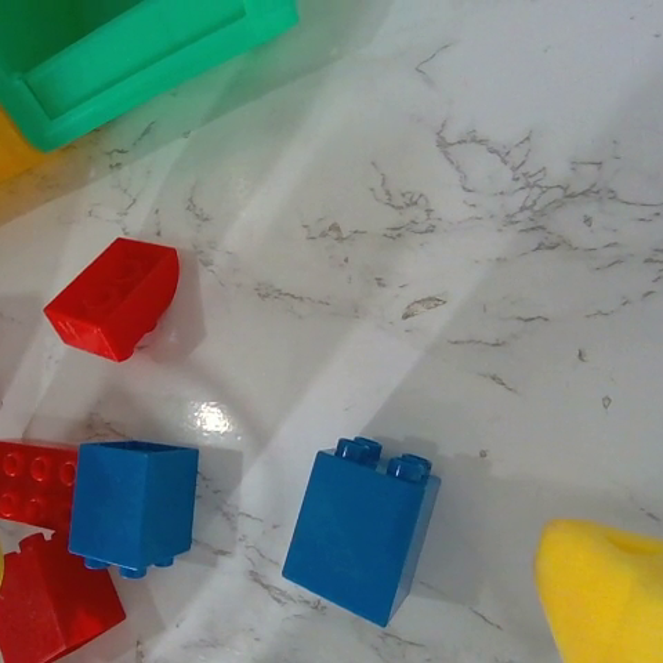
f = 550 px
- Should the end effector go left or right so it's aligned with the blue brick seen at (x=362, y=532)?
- Right
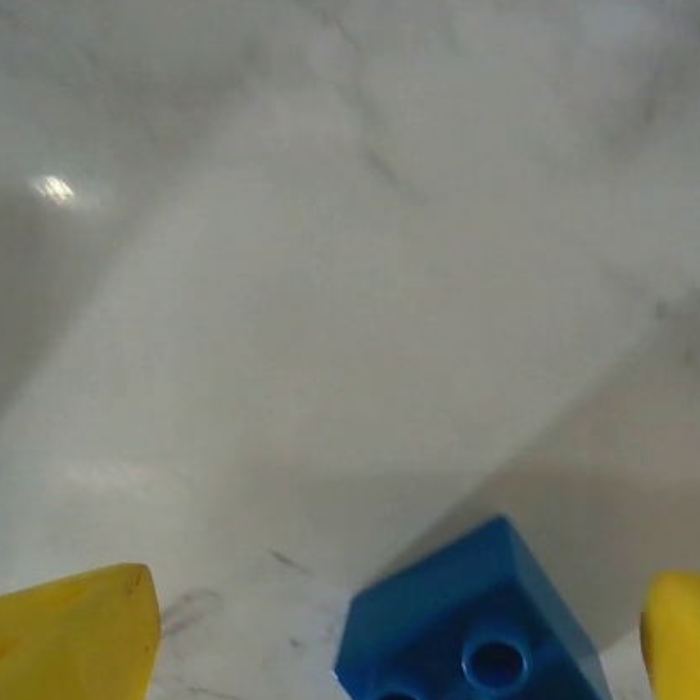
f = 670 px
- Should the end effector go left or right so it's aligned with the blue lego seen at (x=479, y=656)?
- Right
